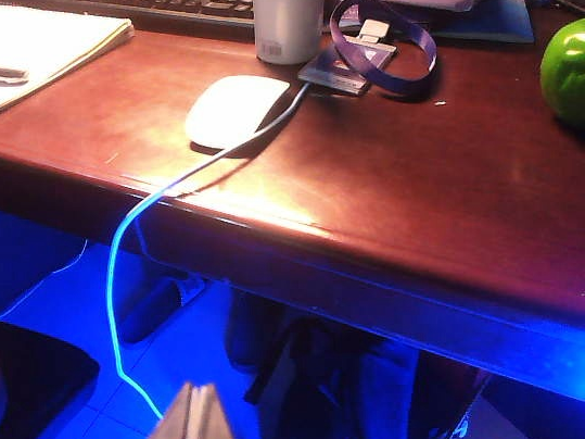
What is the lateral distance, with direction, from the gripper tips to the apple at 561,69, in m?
right 0.220
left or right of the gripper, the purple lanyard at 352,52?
right
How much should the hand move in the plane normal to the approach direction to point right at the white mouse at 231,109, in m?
left 0.006; down 0.048
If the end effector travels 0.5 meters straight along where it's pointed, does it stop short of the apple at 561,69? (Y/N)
N
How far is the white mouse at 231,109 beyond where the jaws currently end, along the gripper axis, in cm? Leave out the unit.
30.2
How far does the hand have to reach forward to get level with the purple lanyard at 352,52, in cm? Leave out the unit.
39.2
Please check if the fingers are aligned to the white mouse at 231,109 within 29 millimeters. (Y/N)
N
